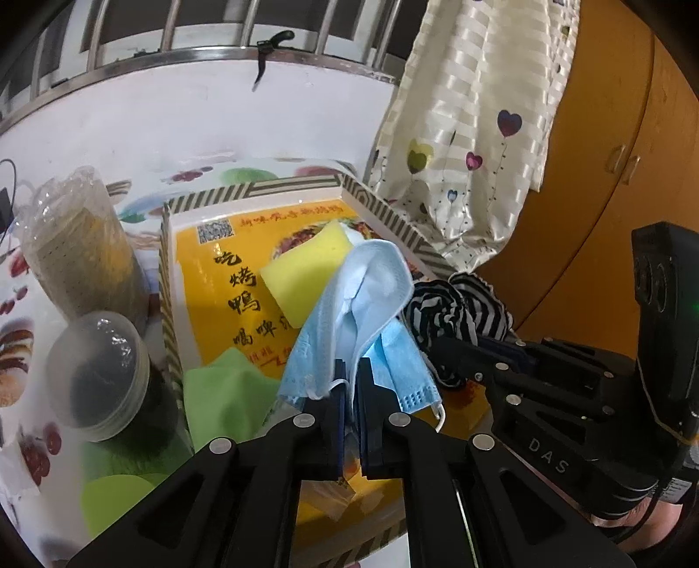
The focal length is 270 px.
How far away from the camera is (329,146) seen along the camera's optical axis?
50.8 cm

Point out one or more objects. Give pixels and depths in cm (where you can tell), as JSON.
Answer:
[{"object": "green cloth", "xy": [223, 393], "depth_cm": 11.3}, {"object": "blue face mask", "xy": [376, 289], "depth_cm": 12.3}, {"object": "yellow sponge", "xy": [302, 275]}, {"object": "heart-print curtain", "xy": [472, 131], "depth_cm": 50.5}, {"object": "striped-rim cardboard tray", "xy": [262, 190], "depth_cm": 28.5}, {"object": "dark lidded tub", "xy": [101, 376]}]

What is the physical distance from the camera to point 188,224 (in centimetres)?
25.1

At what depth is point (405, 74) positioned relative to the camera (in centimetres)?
42.2

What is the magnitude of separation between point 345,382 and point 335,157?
0.554 metres

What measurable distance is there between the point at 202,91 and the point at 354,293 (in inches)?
17.98

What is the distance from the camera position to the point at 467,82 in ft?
1.240

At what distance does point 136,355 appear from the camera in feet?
0.314

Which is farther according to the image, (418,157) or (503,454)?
(418,157)

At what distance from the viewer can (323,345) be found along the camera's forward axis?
10.4 centimetres

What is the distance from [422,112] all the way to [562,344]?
51.9 cm

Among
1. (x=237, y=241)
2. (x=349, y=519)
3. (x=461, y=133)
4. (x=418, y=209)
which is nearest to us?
(x=349, y=519)

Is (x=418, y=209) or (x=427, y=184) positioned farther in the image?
(x=418, y=209)

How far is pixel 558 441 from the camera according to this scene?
0.197 ft

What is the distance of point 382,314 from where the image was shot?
11.5 centimetres

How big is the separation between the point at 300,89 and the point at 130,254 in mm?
436

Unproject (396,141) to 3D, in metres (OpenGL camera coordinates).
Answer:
(0.108, 0.354, -0.535)

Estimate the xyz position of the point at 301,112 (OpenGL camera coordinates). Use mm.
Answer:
(-91, 353, -423)
